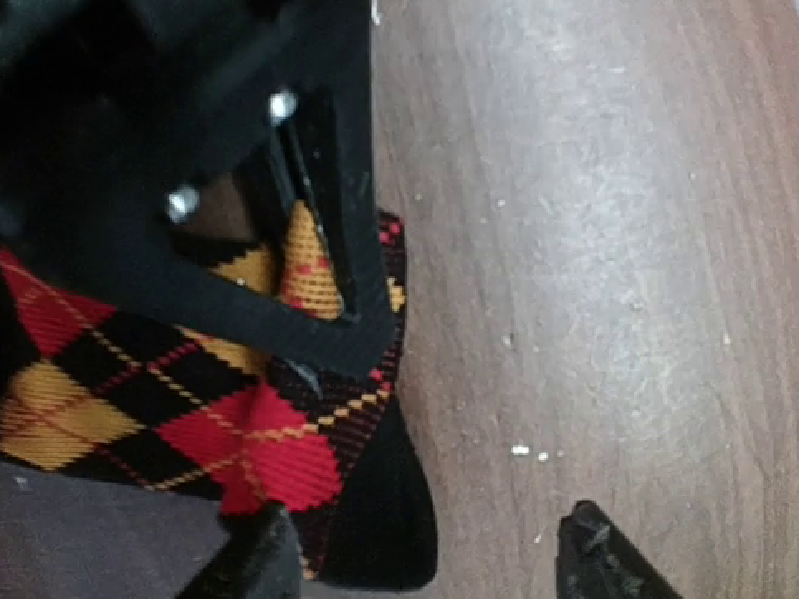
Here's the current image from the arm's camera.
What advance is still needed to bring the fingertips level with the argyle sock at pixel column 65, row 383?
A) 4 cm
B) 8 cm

A

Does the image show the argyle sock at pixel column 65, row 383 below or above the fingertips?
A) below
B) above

B

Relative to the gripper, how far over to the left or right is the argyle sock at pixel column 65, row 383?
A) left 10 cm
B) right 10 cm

A

